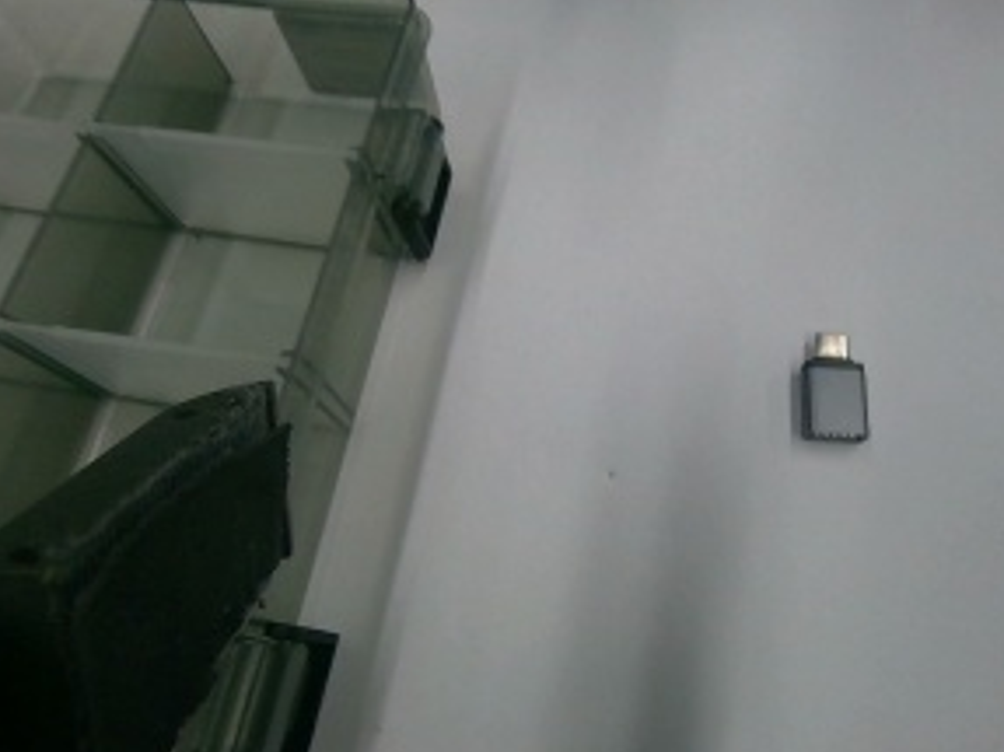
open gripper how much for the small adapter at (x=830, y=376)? 1.5 centimeters.
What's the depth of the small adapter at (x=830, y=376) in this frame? 17.9 centimeters.
